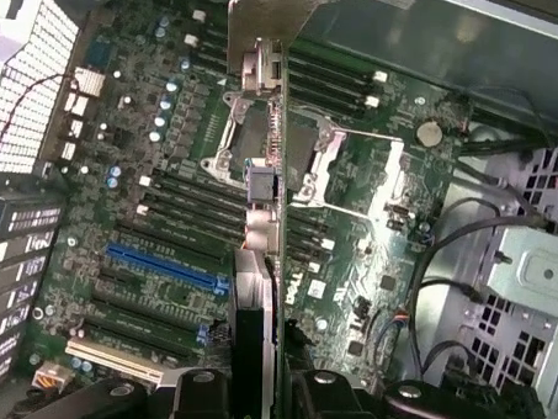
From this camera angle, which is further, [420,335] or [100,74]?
[420,335]

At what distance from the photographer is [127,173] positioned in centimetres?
37.6

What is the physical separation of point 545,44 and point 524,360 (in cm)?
21.1

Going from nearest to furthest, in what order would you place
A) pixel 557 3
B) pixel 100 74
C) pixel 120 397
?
pixel 120 397 < pixel 557 3 < pixel 100 74

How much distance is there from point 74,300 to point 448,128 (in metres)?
0.330

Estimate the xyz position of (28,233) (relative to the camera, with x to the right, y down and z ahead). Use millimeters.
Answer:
(-169, 17, 314)

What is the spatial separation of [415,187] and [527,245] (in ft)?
0.318

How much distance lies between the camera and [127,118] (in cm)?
37.5

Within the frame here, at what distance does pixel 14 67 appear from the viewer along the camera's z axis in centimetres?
26.2

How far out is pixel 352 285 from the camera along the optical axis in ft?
1.300

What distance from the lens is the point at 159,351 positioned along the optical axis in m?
0.379

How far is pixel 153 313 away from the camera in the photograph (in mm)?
381

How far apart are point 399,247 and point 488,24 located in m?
0.189

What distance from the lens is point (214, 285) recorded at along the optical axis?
1.231 ft

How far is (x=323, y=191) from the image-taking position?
0.379 m

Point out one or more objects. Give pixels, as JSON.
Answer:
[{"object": "gpu", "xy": [258, 260]}]

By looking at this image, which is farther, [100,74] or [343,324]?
[343,324]

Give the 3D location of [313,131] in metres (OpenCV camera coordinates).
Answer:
(0.027, -0.062, 0.386)
